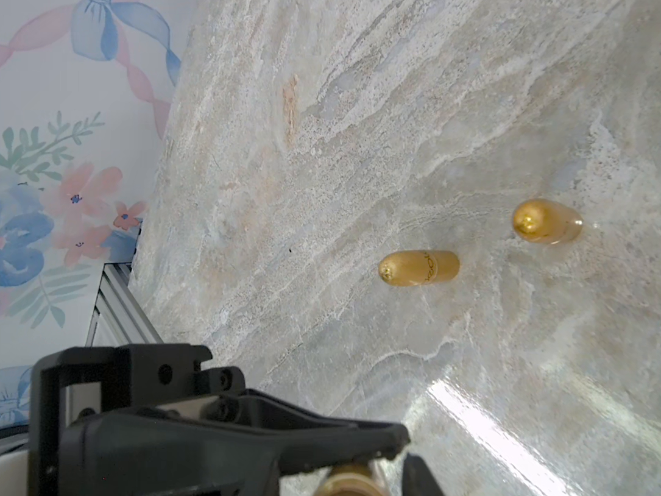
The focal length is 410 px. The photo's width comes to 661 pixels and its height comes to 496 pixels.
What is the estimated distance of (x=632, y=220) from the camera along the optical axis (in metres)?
0.200

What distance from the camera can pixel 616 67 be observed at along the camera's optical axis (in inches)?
8.02

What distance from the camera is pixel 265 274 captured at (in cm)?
38.6

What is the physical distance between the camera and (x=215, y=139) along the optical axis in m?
0.438

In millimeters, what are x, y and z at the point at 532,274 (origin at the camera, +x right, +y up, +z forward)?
(117, -14, 231)

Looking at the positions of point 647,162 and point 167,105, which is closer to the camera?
point 647,162

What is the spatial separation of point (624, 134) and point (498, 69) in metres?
0.079

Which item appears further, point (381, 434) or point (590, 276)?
point (590, 276)

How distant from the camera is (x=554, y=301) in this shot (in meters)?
0.224

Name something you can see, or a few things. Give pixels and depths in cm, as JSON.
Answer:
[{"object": "printed cap", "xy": [419, 269], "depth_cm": 21.9}]

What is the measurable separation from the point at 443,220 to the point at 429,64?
0.326 ft

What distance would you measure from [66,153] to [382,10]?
1.361ft

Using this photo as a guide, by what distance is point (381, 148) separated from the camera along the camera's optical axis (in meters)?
0.299

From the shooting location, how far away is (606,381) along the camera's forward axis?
0.208 m

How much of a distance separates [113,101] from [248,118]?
21.8 centimetres

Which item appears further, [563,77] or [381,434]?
[563,77]

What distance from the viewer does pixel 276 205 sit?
14.79 inches

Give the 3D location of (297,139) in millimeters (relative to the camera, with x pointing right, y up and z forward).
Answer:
(-29, 88, 357)
